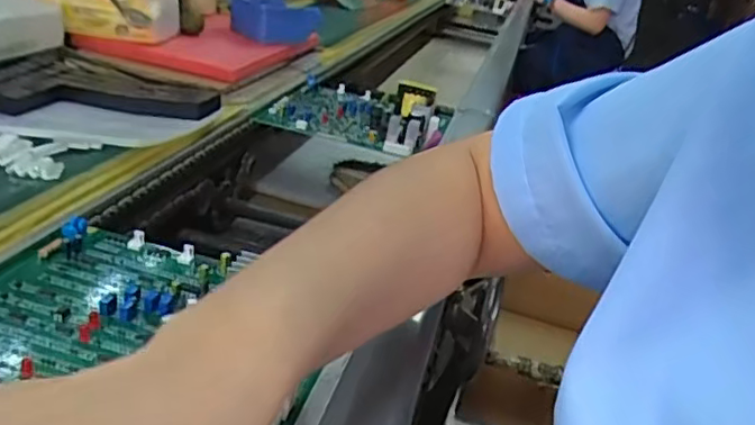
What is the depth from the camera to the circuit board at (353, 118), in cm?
73.8
